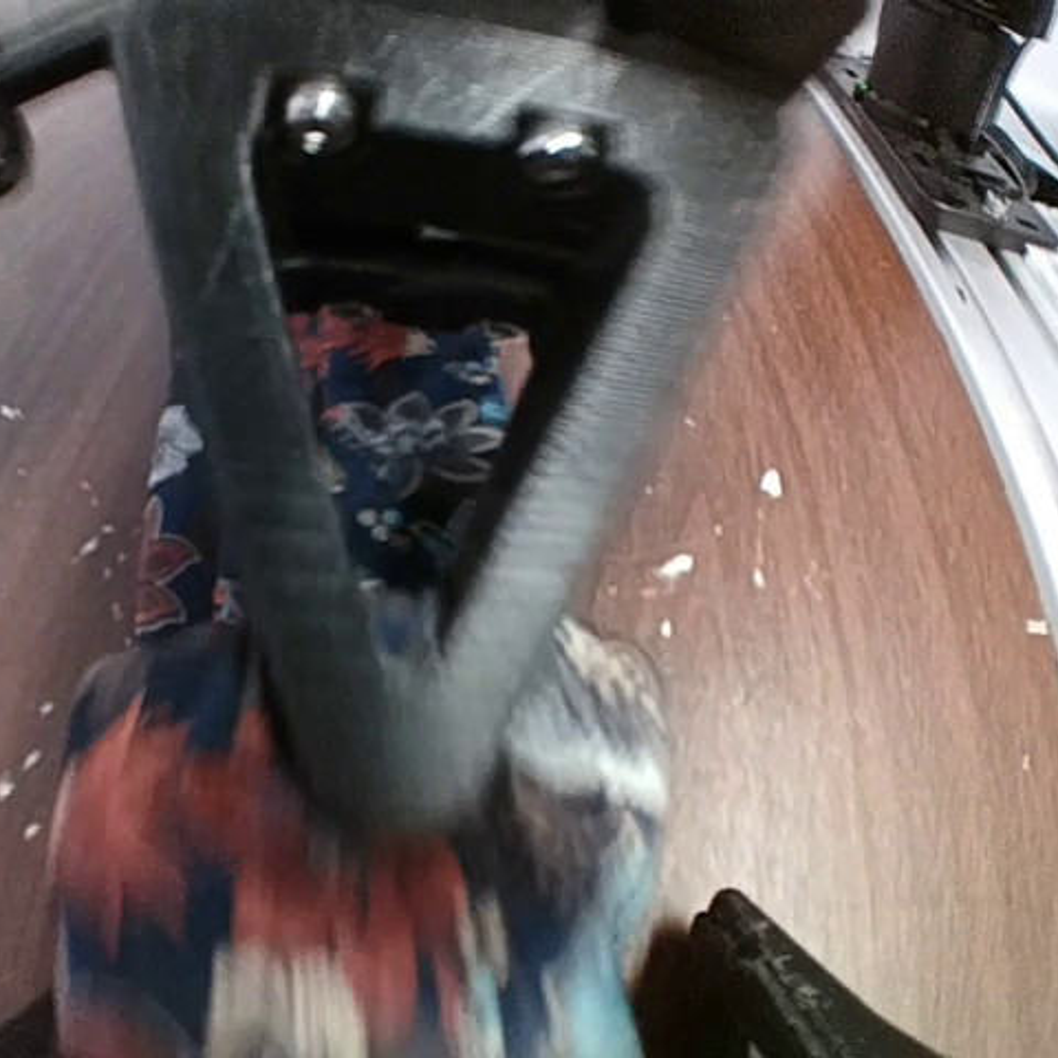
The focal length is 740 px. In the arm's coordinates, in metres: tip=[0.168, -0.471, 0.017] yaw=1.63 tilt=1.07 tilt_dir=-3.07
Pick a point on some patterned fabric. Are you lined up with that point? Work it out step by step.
Patterned fabric: pixel (210, 953)
Spot straight below the gripper: (449, 935)
Gap right in the image ≈ -0.018 m
Gap up in the image ≈ -0.009 m
Image right, in the arm's axes = (cos(yaw), sin(yaw)) = (cos(1.63), sin(1.63)) = (-0.059, 0.998)
Image up, in the arm's axes = (-sin(yaw), cos(yaw)) = (-0.998, -0.059)
Move = gap right × image right + gap up × image up = -0.018 × (-0.059, 0.998) + (-0.009) × (-0.998, -0.059) = (0.010, -0.017) m
New position = tip + move = (0.168, -0.471) + (0.010, -0.017) = (0.178, -0.488) m
Length of the move = √(0.010² + (-0.017)²) = 0.01972 m
Lined up (within 0.02 m)? 0.01972 < 0.02, so yes
